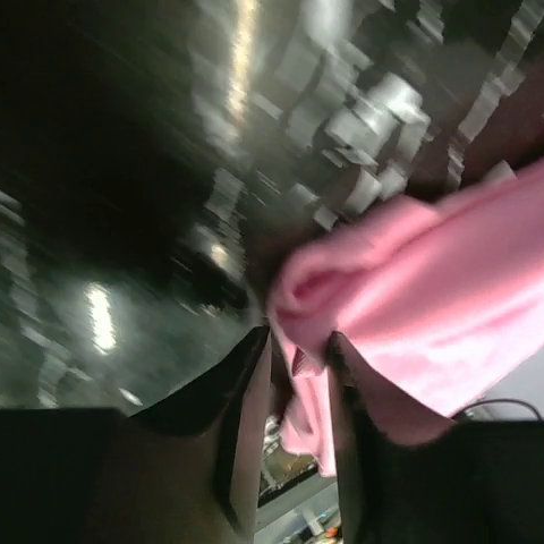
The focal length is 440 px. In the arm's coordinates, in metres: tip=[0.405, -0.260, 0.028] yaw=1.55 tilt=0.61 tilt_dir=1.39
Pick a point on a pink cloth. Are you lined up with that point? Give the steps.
Pink cloth: at (449, 291)
Spot straight below the gripper: (297, 333)
Gap right in the image: about 0.050 m
Gap up in the image: about 0.006 m
Image right, in the arm's axes = (cos(yaw), sin(yaw)) = (cos(1.55), sin(1.55)) = (0.021, 1.000)
Image up, in the arm's axes = (-sin(yaw), cos(yaw)) = (-1.000, 0.021)
Move = gap right * image right + gap up * image up = 0.050 * (0.021, 1.000) + 0.006 * (-1.000, 0.021) = (-0.005, 0.050) m
Target = tip + move = (0.405, -0.260) + (-0.005, 0.050) = (0.400, -0.210) m
Length of the move = sqrt((-0.005)^2 + 0.050^2) = 0.050 m
Lined up (within 0.02 m)? 0.050 >= 0.02, so no
